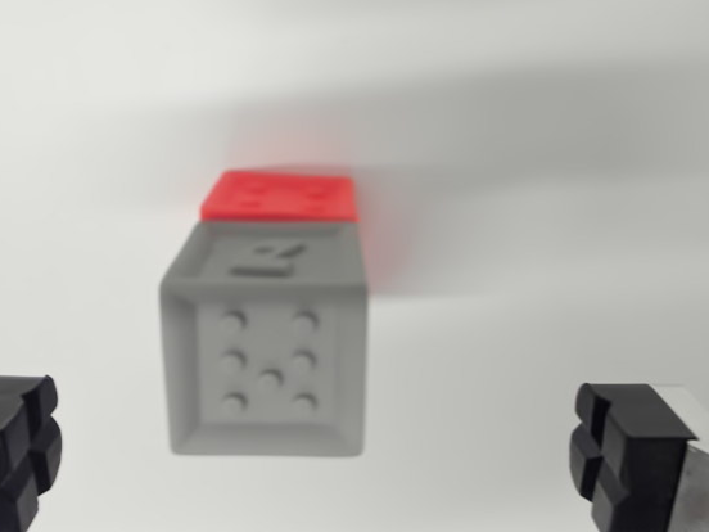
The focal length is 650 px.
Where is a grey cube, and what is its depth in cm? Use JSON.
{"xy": [263, 301], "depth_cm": 17.4}
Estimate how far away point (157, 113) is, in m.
0.263
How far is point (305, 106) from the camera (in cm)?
26.2
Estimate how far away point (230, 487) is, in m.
0.314
